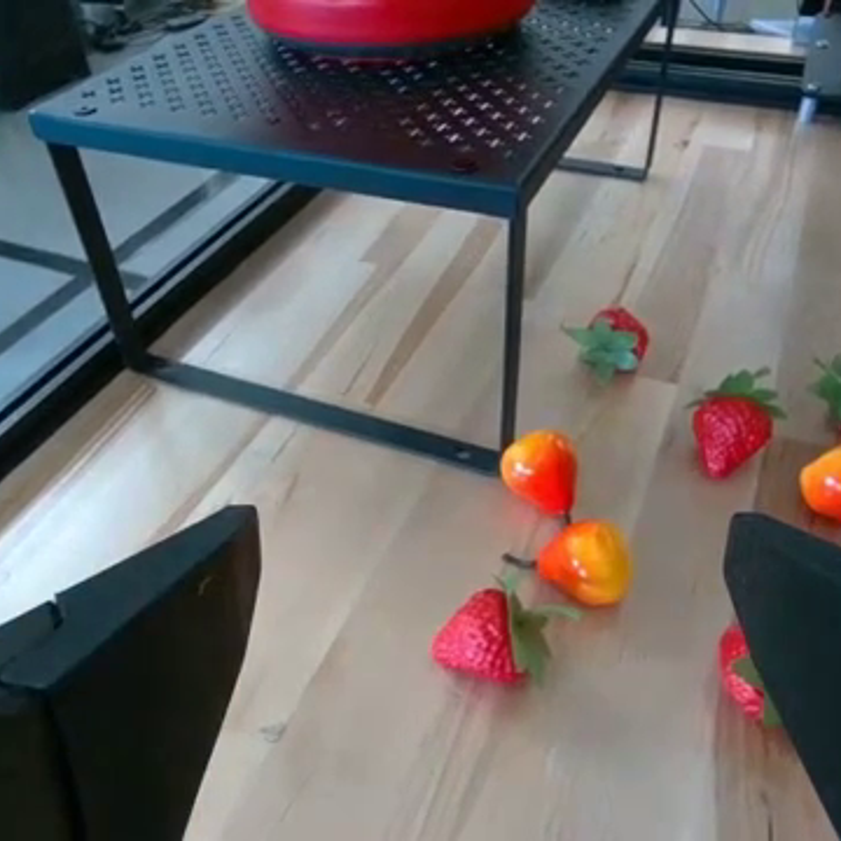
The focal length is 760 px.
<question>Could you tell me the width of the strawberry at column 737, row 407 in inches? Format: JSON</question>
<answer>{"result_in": 1.6}</answer>
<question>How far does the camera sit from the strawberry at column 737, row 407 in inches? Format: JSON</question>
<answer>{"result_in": 12.8}</answer>
